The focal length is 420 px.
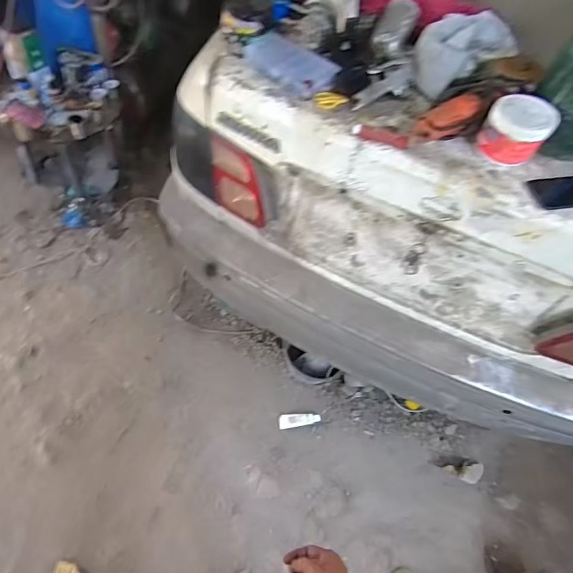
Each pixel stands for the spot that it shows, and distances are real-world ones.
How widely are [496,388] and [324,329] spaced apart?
452 mm

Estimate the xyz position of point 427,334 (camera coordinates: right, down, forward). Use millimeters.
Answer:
(365, 136, 1177)

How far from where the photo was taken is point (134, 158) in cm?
239.4

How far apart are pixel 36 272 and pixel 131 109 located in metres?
1.04

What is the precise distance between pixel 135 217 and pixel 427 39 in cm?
158.1

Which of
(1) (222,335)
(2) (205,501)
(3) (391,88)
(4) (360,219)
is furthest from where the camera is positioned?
(1) (222,335)

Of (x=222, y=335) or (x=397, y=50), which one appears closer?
(x=397, y=50)

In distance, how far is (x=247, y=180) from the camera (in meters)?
1.12

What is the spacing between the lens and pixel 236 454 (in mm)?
1464

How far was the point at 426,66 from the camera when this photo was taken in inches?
39.39

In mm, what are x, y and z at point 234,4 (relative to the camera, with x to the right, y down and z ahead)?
(-131, -646, 1026)

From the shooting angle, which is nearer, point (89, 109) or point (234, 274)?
point (234, 274)

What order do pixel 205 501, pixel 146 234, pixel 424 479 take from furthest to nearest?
1. pixel 146 234
2. pixel 424 479
3. pixel 205 501

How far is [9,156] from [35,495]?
5.627ft

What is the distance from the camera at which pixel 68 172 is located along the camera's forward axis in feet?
6.70

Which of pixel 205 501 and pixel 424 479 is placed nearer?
pixel 205 501

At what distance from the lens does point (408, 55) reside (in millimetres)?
995

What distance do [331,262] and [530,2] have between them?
0.79 meters

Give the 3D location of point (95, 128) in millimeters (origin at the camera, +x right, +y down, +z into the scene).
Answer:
(-898, -730, 1913)

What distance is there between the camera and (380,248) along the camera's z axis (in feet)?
3.72

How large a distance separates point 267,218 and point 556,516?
1417 millimetres

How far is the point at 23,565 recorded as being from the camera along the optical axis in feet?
3.81

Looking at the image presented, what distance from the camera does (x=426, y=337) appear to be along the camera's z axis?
46.35 inches
